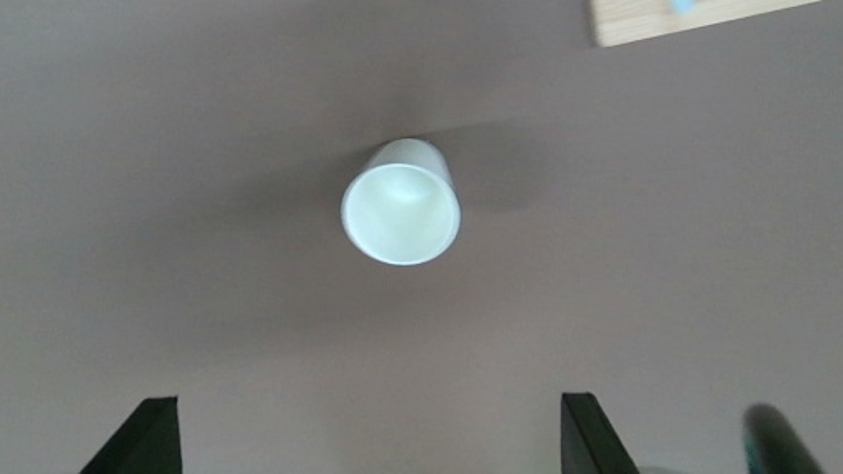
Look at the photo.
The distance separating the cup seen at [399, 207] from the fingertips is 0.325 metres.
